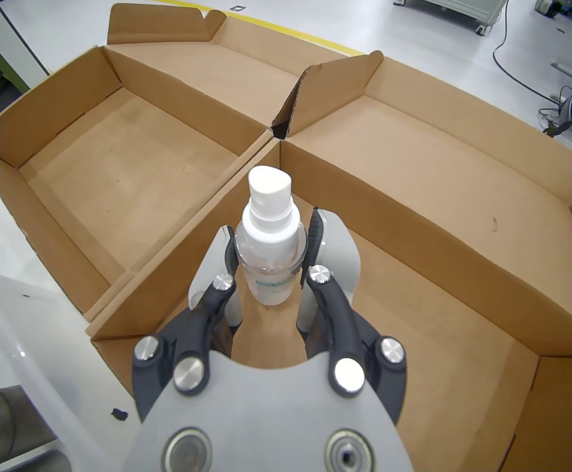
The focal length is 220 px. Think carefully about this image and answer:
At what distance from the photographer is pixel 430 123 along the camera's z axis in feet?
0.898

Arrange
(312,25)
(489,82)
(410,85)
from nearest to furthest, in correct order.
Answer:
(410,85) < (489,82) < (312,25)

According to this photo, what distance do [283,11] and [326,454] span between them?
2.579 meters

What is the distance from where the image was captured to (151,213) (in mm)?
243

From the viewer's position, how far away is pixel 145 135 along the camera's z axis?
11.47 inches

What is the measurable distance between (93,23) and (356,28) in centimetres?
264.2

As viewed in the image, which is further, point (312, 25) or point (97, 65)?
point (312, 25)

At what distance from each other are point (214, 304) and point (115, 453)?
213 millimetres

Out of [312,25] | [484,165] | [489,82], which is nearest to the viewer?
[484,165]

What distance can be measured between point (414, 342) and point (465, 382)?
5.4 centimetres

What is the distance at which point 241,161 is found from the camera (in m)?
0.184

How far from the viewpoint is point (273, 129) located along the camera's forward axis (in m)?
0.197

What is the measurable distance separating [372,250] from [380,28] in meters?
2.204

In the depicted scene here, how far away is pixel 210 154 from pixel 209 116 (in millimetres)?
45

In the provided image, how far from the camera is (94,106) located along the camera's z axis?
1.049 ft

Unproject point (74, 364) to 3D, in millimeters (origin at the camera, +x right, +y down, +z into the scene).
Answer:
(-189, 128, 188)

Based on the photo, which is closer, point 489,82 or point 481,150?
point 481,150

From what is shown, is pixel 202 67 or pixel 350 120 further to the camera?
pixel 202 67

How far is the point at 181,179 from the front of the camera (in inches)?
10.22

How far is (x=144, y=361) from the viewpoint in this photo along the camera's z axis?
0.065 meters

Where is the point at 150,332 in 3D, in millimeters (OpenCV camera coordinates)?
(-112, 93, 189)

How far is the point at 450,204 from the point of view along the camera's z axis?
16.9cm

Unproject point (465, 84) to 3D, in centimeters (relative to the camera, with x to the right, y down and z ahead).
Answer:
(119.8, -91.0, 121.7)
